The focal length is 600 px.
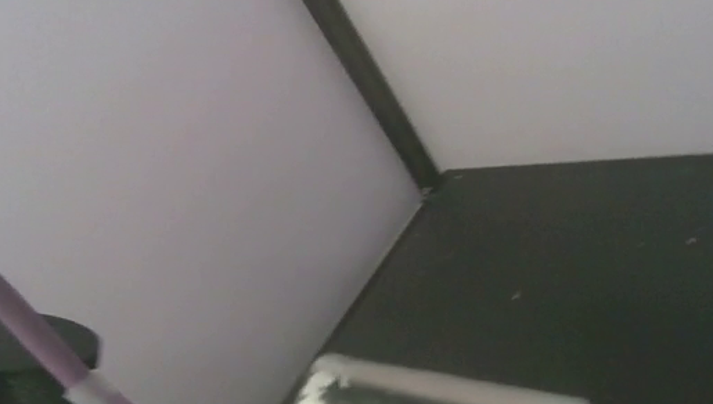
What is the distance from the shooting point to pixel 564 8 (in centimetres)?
59.4

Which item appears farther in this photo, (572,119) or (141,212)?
(572,119)

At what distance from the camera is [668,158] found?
24.16 inches

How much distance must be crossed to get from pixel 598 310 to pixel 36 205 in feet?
1.640

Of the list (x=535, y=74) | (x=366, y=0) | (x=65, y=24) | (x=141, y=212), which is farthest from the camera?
(x=366, y=0)

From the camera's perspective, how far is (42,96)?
0.530m

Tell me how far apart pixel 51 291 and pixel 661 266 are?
53.6cm

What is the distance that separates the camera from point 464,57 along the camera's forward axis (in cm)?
69.9

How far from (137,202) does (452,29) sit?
0.387 meters

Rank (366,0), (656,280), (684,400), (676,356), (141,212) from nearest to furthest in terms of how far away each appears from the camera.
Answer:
(684,400)
(676,356)
(656,280)
(141,212)
(366,0)

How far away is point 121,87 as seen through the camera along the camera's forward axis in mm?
579

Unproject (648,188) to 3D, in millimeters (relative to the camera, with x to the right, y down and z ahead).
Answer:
(281, -12, 594)

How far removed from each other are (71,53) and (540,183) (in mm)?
506

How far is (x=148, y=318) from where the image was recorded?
59.5 centimetres

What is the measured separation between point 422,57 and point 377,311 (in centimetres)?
30.8

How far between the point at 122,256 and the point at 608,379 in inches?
17.57

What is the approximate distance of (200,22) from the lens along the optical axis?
0.638m

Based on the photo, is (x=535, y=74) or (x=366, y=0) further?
(x=366, y=0)

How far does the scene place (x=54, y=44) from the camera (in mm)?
537

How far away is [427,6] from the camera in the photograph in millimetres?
676

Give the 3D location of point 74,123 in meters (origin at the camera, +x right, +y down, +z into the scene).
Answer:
(-0.264, -0.073, 0.549)

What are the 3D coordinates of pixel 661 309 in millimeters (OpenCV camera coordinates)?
(239, 85, 480)

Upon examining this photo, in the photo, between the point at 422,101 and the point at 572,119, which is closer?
the point at 572,119
